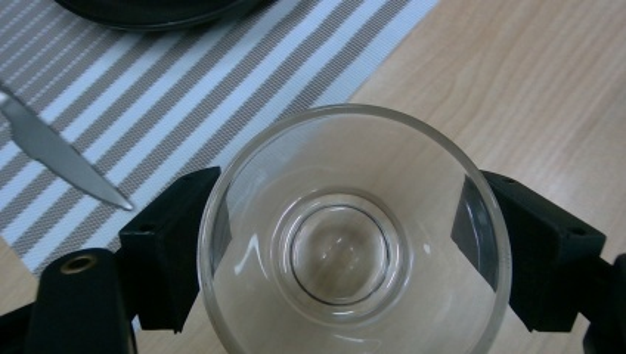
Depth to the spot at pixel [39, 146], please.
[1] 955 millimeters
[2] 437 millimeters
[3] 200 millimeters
[3]
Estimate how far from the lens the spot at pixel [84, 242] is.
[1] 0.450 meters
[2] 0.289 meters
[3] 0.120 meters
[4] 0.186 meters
[4]
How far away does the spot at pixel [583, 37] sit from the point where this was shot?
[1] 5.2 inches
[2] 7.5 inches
[2]
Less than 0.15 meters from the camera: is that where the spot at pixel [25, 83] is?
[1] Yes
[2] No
[2]
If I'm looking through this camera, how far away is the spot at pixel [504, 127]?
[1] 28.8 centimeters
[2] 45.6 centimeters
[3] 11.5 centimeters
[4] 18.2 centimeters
[4]
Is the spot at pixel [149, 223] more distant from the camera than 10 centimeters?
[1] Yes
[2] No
[2]
